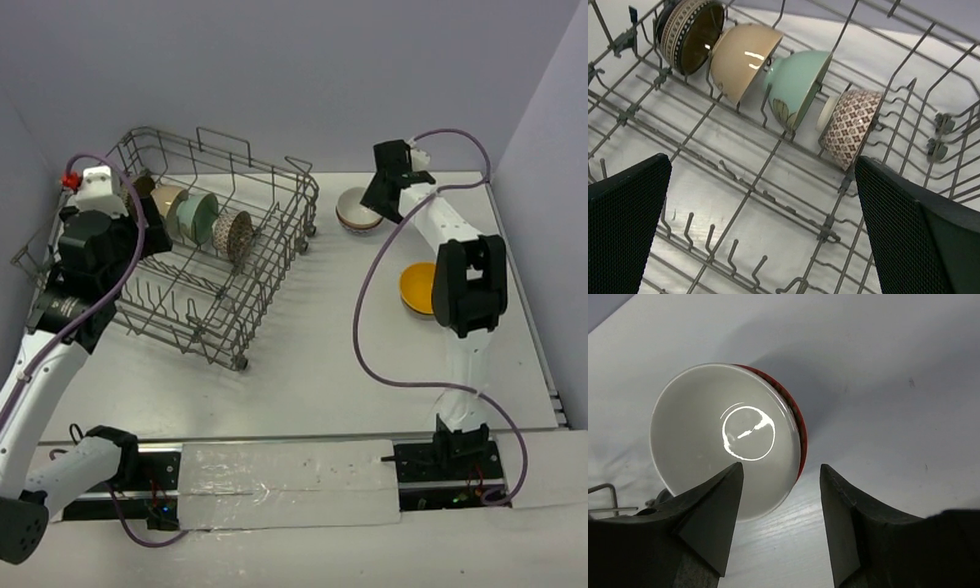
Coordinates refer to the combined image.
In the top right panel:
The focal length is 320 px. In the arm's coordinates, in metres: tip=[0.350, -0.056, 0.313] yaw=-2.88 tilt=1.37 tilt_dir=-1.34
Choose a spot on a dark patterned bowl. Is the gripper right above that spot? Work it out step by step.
Dark patterned bowl: at (689, 33)
Where the gripper would land: (735, 242)
Error right in the image ≈ -0.077 m
Error up in the image ≈ 0.228 m
Image right, in the arm's axes = (cos(yaw), sin(yaw)) = (cos(-2.88), sin(-2.88)) = (-0.966, -0.259)
Image up, in the arm's axes = (-sin(yaw), cos(yaw)) = (0.259, -0.966)
Move = error right · image right + error up · image up = -0.077 · (-0.966, -0.259) + 0.228 · (0.259, -0.966) = (0.133, -0.200) m
New position = tip + move = (0.350, -0.056) + (0.133, -0.200) = (0.483, -0.256) m
Distance to move = √(0.133² + (-0.200)²) = 0.240 m
Lined up (within 0.02 m)? 0.240 ≥ 0.02, so no
